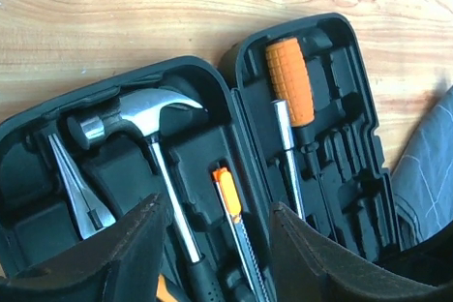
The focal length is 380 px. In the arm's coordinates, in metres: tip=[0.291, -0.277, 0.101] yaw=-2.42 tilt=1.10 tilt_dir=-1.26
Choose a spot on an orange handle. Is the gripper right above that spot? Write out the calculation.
Orange handle: at (284, 54)
Where the gripper would land: (120, 199)
Error right in the picture ≈ 0.100 m
Error up in the picture ≈ 0.103 m
Picture right, in the arm's axes = (cos(yaw), sin(yaw)) = (cos(-2.42), sin(-2.42)) = (-0.751, -0.661)
Picture up, in the arm's axes = (-sin(yaw), cos(yaw)) = (0.661, -0.751)
Move = error right × picture right + error up × picture up = 0.100 × (-0.751, -0.661) + 0.103 × (0.661, -0.751) = (-0.007, -0.143) m
Target = tip + move = (0.291, -0.277) + (-0.007, -0.143) = (0.284, -0.420) m
Length of the move = √((-0.007)² + (-0.143)²) = 0.143 m
Lined up (within 0.02 m)? 0.143 ≥ 0.02, so no
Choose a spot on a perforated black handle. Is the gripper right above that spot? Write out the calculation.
Perforated black handle: at (206, 287)
Where the gripper would land: (120, 199)
Error right in the picture ≈ 0.049 m
Error up in the picture ≈ -0.052 m
Picture right, in the arm's axes = (cos(yaw), sin(yaw)) = (cos(-2.42), sin(-2.42)) = (-0.751, -0.661)
Picture up, in the arm's axes = (-sin(yaw), cos(yaw)) = (0.661, -0.751)
Move = error right × picture right + error up × picture up = 0.049 × (-0.751, -0.661) + (-0.052) × (0.661, -0.751) = (-0.071, 0.007) m
Target = tip + move = (0.291, -0.277) + (-0.071, 0.007) = (0.220, -0.270) m
Length of the move = √((-0.071)² + 0.007²) = 0.071 m
Lined up (within 0.02 m)? 0.071 ≥ 0.02, so no
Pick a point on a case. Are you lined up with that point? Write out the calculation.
Case: at (21, 197)
Where the gripper would land: (120, 199)
Error right in the picture ≈ -0.055 m
Error up in the picture ≈ 0.001 m
Picture right, in the arm's axes = (cos(yaw), sin(yaw)) = (cos(-2.42), sin(-2.42)) = (-0.751, -0.661)
Picture up, in the arm's axes = (-sin(yaw), cos(yaw)) = (0.661, -0.751)
Move = error right × picture right + error up × picture up = -0.055 × (-0.751, -0.661) + 0.001 × (0.661, -0.751) = (0.042, 0.036) m
Target = tip + move = (0.291, -0.277) + (0.042, 0.036) = (0.333, -0.241) m
Length of the move = √(0.042² + 0.036²) = 0.055 m
Lined up (within 0.02 m)? 0.055 ≥ 0.02, so no
